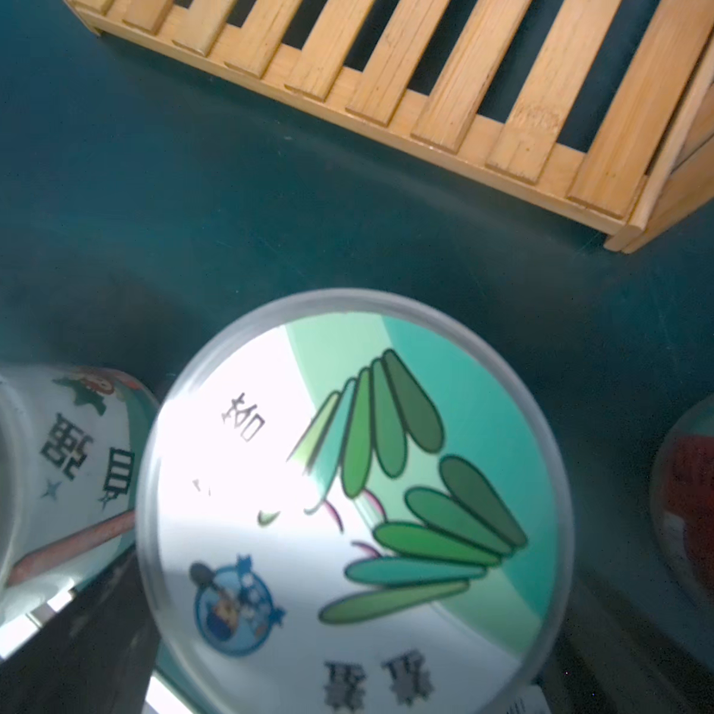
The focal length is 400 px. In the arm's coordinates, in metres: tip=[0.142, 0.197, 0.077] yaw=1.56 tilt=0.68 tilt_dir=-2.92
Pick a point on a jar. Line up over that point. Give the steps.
Jar: pixel (350, 495)
Where the gripper would land: (338, 563)
Error right in the picture ≈ 0.007 m
Error up in the picture ≈ 0.018 m
Picture right, in the arm's axes = (cos(yaw), sin(yaw)) = (cos(1.56), sin(1.56)) = (0.011, 1.000)
Picture up, in the arm's axes = (-sin(yaw), cos(yaw)) = (-1.000, 0.011)
Move = error right * picture right + error up * picture up = 0.007 * (0.011, 1.000) + 0.018 * (-1.000, 0.011) = (-0.018, 0.007) m
Goal = tip + move = (0.142, 0.197) + (-0.018, 0.007) = (0.124, 0.204) m
Distance to move = sqrt((-0.018)^2 + 0.007^2) = 0.019 m
Already lined up (within 0.02 m)? 0.019 < 0.02, so yes
